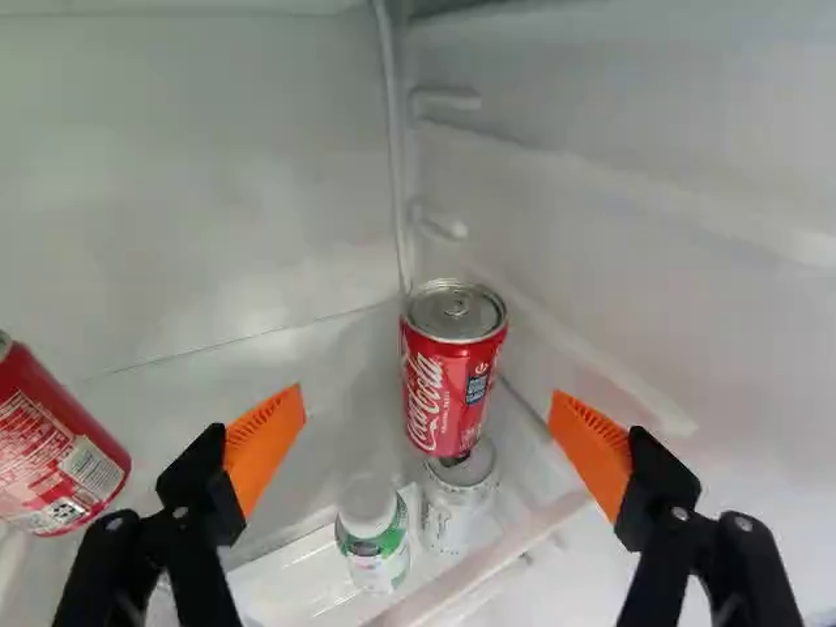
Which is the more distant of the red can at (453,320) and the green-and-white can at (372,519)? The green-and-white can
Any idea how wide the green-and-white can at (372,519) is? Approx. 5.1cm
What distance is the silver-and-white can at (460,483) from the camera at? Approx. 21.1cm
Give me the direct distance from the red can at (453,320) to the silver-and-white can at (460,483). Approx. 12.4cm
